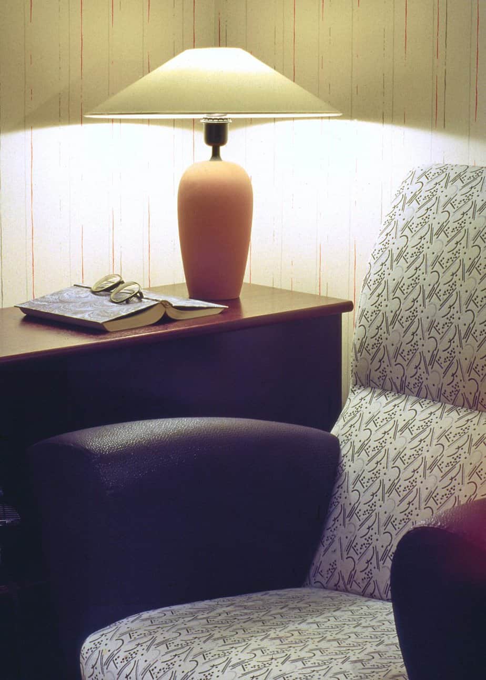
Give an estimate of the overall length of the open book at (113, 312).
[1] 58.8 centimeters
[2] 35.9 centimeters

[2] 35.9 centimeters

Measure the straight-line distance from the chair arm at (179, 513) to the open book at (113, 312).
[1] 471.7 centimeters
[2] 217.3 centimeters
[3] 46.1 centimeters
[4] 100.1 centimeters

[3] 46.1 centimeters

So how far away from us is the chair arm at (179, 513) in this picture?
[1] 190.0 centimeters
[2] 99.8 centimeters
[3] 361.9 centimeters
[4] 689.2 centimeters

[1] 190.0 centimeters

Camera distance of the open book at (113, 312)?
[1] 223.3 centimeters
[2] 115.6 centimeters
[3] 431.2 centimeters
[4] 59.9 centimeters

[1] 223.3 centimeters

